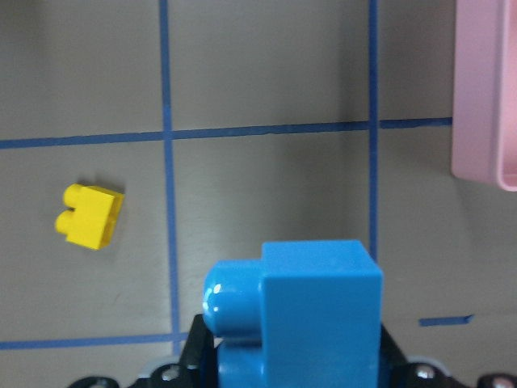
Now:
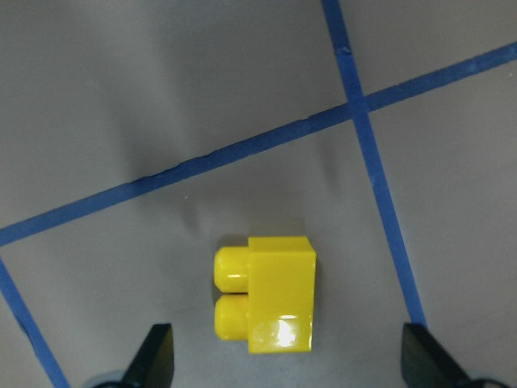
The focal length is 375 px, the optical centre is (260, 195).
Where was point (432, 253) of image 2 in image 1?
[185, 228]
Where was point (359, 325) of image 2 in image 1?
[139, 251]
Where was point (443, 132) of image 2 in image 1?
[206, 172]
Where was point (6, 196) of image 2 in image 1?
[5, 129]
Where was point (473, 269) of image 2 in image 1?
[204, 244]
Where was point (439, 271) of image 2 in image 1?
[186, 238]
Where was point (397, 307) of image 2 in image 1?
[161, 249]
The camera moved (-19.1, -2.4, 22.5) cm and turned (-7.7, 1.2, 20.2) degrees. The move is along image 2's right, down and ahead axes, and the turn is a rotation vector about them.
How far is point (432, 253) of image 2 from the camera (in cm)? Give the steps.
Match in image 1: (185, 228)
Lens distortion: small
Without the rotation = (185, 228) rotated by (7.7, -1.2, -20.2) degrees = (185, 204)
Disparity in x = 185 - 432 = -247 px
Pixels from centre = 185 - 260 = -75 px
Depth = (focal length × move right - pixels from centre × move ahead) / disparity = (375 × (-19.1) - (-75) × 22.5) / (-247) = (-7162.5 - (-1687.5)) / (-247) = -5475 / (-247) = 22.2 cm
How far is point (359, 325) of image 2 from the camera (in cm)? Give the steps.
Match in image 1: (139, 251)
Lens distortion: small
Without the rotation = (139, 251) rotated by (7.7, -1.2, -20.2) degrees = (151, 240)
Disparity in x = 151 - 359 = -208 px
Pixels from centre = 151 - 260 = -109 px
Depth = (focal length × move right - pixels from centre × move ahead) / disparity = (375 × (-19.1) - (-109) × 22.5) / (-208) = (-7162.5 - (-2452.5)) / (-208) = -4710 / (-208) = 22.6 cm
